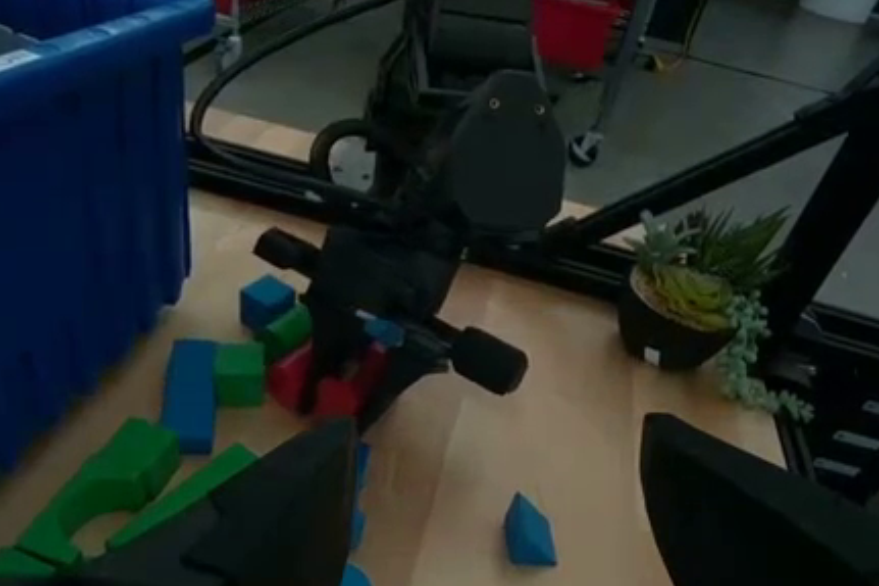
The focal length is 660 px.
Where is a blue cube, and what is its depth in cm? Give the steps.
Pixel: (266, 295)
Edge pixels: (241, 317), (286, 285)
Size in the image = sqrt((286 - 241)^2 + (317 - 285)^2) = 55 px
Actual size ≈ 4.0 cm
Distance = focal length * actual size / size in the image = 660 * 4.0 / 55 = 48.0 cm
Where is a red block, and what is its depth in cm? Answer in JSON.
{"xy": [288, 372], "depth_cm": 43.3}
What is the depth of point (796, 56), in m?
4.37
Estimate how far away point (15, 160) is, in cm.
27.2
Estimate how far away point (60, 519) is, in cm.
32.2
